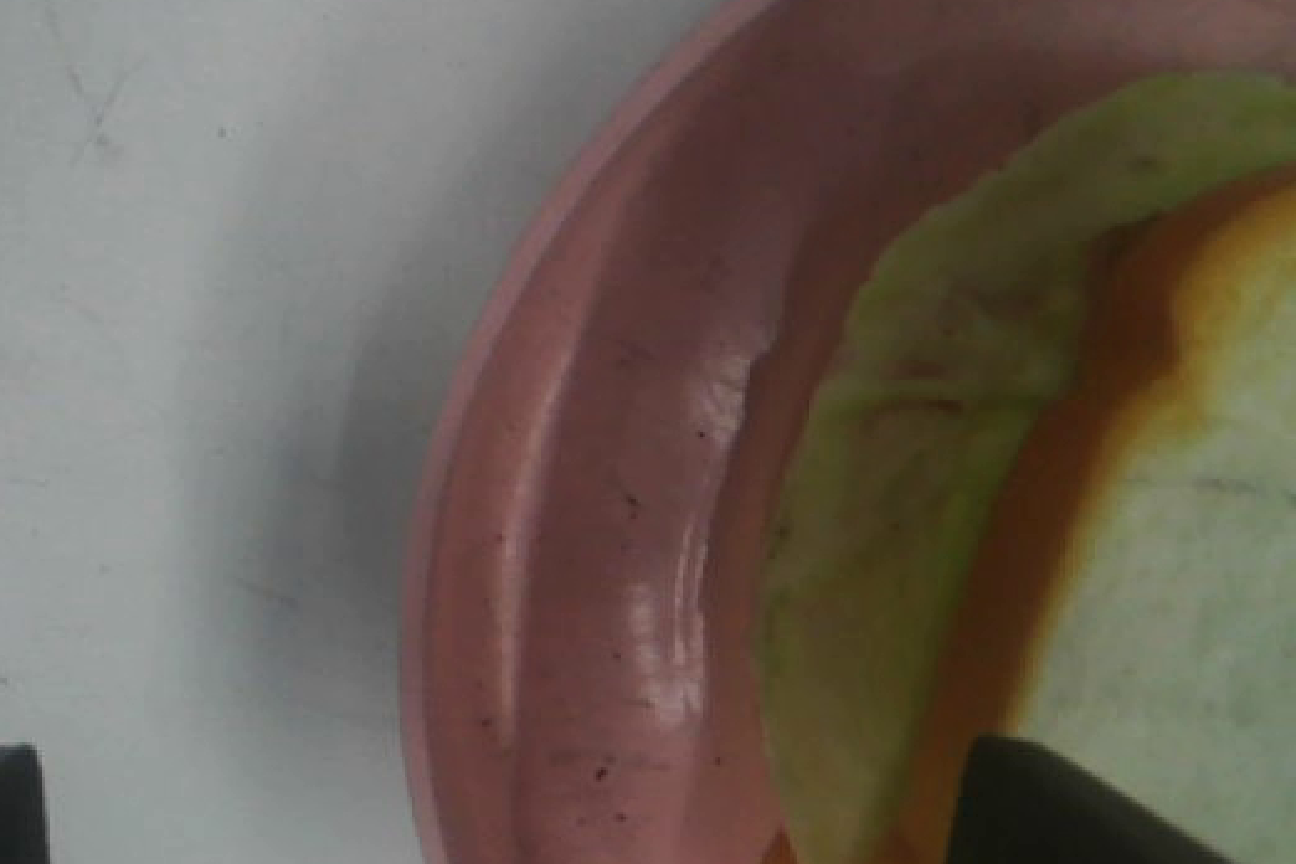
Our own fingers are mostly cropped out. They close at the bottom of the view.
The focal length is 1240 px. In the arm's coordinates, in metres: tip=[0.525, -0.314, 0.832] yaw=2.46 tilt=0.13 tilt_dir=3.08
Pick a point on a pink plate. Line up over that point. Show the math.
Pink plate: pixel (579, 706)
Going straight down, the gripper lands at: (446, 594)
Gap right in the image ~ 0.021 m
Gap up in the image ~ -0.019 m
Image right, in the arm's axes = (cos(yaw), sin(yaw)) = (cos(2.46), sin(2.46)) = (-0.777, 0.630)
Image up, in the arm's axes = (-sin(yaw), cos(yaw)) = (-0.630, -0.777)
Move = gap right * image right + gap up * image up = 0.021 * (-0.777, 0.630) + (-0.019) * (-0.630, -0.777) = (-0.004, 0.028) m
New position = tip + move = (0.525, -0.314) + (-0.004, 0.028) = (0.521, -0.286) m
Distance to move = sqrt((-0.004)**2 + 0.028**2) = 0.028 m
Lined up already (within 0.02 m)? 0.028 >= 0.02, so no
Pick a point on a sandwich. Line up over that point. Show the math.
Sandwich: pixel (1200, 587)
Going straight down, the gripper lands at: (446, 594)
Gap right in the image ~ 0.083 m
Gap up in the image ~ 0.016 m
Image right, in the arm's axes = (cos(yaw), sin(yaw)) = (cos(2.46), sin(2.46)) = (-0.777, 0.630)
Image up, in the arm's axes = (-sin(yaw), cos(yaw)) = (-0.630, -0.777)
Move = gap right * image right + gap up * image up = 0.083 * (-0.777, 0.630) + 0.016 * (-0.630, -0.777) = (-0.075, 0.040) m
New position = tip + move = (0.525, -0.314) + (-0.075, 0.040) = (0.450, -0.274) m
Distance to move = sqrt((-0.075)**2 + 0.040**2) = 0.085 m
Lined up already (within 0.02 m)? 0.085 >= 0.02, so no
